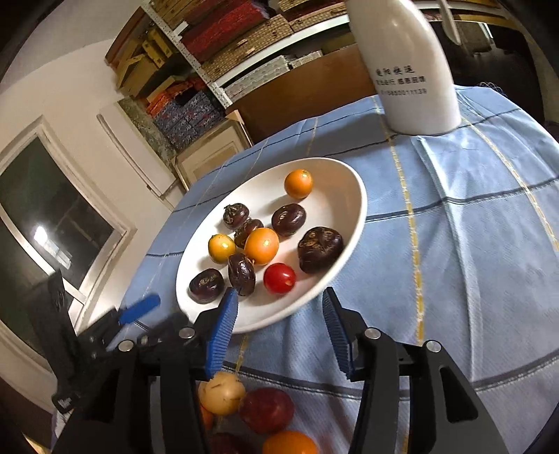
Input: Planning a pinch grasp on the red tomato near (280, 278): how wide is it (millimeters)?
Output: Approx. 28 millimeters
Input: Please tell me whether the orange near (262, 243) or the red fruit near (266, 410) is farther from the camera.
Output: The orange
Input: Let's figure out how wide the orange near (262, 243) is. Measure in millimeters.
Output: Approx. 33 millimeters
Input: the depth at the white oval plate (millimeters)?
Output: Approx. 235 millimeters
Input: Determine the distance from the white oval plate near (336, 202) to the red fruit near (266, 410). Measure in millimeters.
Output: Approx. 212 millimeters
